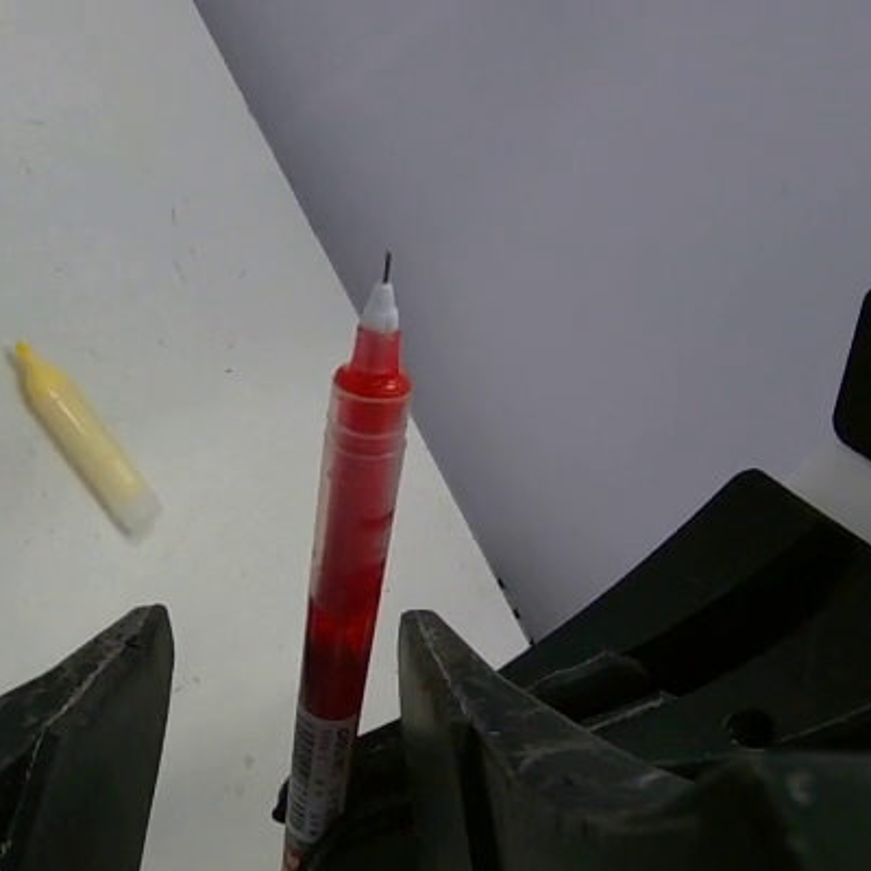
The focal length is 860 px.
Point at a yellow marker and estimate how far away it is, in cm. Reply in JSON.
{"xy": [83, 436], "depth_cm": 39.9}
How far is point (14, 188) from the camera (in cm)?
44.0
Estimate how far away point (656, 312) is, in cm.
62.3
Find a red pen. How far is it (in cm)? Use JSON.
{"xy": [351, 591], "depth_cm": 11.1}
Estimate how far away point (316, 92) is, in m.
0.70
